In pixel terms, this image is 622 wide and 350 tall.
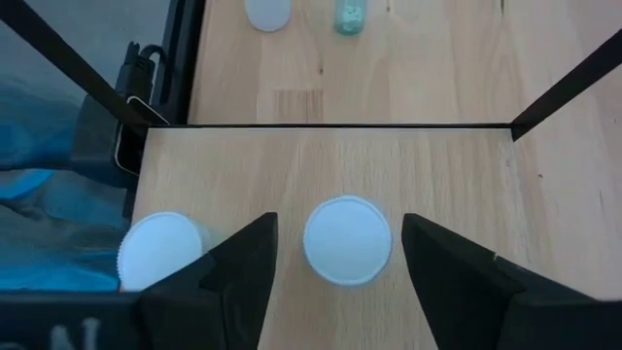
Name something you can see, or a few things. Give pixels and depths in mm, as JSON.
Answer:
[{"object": "white-capped bottle", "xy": [347, 239], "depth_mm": 94}, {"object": "shelf", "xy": [466, 175], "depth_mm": 160}]

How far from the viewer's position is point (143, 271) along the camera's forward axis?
92 mm

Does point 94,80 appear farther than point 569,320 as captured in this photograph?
Yes

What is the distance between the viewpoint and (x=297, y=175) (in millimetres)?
164

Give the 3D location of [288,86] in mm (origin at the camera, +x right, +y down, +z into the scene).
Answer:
(-16, -64, 230)

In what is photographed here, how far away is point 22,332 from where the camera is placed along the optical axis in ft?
0.115

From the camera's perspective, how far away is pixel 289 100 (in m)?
0.227

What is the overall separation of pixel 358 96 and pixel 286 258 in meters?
0.129

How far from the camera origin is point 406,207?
0.157 metres

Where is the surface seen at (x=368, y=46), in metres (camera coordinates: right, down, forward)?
(0.044, -0.096, 0.237)

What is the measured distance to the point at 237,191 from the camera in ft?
0.534

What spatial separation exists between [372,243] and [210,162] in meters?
0.107

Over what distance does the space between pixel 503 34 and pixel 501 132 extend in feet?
0.380

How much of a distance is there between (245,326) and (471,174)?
0.134 meters

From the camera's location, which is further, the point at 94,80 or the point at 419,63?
the point at 419,63

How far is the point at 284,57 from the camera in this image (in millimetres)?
237

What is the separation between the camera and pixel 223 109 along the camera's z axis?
0.228 meters

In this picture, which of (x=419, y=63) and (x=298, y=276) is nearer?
(x=298, y=276)
